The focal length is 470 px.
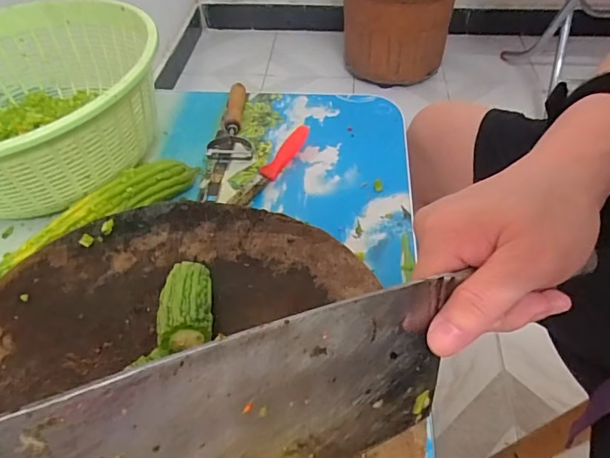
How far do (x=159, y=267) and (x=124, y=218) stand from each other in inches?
2.67

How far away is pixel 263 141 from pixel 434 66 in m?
0.984

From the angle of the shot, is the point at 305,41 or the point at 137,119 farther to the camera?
the point at 305,41

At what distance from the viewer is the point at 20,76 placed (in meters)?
0.575

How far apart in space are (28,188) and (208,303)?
0.722 feet

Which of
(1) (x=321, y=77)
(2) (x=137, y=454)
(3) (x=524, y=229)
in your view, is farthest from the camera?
(1) (x=321, y=77)

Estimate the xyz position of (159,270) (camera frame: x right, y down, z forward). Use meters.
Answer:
(-0.118, 0.033, 0.380)

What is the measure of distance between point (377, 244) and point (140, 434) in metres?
0.323

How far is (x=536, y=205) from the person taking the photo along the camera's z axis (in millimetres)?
210

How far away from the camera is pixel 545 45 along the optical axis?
50.77 inches

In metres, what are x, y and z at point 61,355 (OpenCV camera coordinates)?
(-0.172, 0.090, 0.332)

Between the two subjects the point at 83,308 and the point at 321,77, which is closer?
the point at 83,308

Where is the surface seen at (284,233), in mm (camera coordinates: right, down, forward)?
(-18, 4, 402)

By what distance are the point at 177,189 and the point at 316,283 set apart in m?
0.198

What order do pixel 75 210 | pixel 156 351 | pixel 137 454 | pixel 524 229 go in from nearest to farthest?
1. pixel 137 454
2. pixel 524 229
3. pixel 156 351
4. pixel 75 210

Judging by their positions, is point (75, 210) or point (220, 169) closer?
point (75, 210)

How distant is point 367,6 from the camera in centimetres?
119.6

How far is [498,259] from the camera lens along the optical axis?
208 millimetres

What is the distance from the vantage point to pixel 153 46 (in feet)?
1.493

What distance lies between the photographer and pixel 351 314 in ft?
0.640

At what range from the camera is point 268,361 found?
0.181 metres

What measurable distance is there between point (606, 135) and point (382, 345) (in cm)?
15.4

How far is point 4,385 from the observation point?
31.8 centimetres
